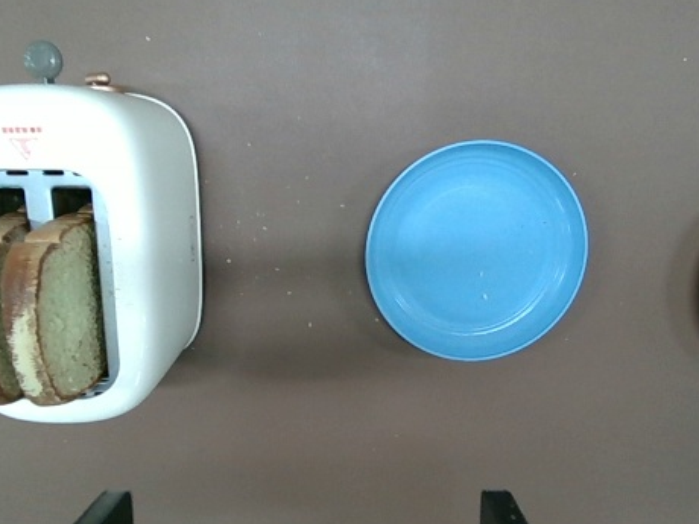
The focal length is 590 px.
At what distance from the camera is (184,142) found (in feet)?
1.593

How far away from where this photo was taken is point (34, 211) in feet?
1.203

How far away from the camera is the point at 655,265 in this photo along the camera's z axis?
0.556 m

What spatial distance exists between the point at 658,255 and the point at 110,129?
1.591 feet

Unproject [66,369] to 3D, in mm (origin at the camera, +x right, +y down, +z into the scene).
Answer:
(-168, 64, 344)

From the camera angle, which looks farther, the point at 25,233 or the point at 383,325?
the point at 383,325

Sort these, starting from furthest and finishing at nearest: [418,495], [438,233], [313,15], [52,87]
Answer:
[418,495], [438,233], [313,15], [52,87]

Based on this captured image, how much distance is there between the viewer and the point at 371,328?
55.7cm

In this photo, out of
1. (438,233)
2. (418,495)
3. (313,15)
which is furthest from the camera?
(418,495)

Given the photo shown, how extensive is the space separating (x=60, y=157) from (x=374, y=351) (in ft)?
1.059

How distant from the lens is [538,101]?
1.709ft

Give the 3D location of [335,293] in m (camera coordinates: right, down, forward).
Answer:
(-0.013, 0.030, 0.548)

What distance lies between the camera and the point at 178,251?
1.456 ft

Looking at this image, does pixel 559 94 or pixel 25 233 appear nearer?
pixel 25 233

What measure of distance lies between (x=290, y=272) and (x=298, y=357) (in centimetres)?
8.3

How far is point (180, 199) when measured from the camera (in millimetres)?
452

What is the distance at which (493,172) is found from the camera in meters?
0.525

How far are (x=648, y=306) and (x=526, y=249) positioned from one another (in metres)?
0.137

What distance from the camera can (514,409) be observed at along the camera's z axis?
0.580 m

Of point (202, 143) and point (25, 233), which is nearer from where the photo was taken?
point (25, 233)

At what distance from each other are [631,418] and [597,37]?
14.44 inches

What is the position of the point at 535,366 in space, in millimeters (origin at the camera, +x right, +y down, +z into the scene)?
(181, 102, 572)

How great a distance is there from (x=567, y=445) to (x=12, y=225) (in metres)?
0.530
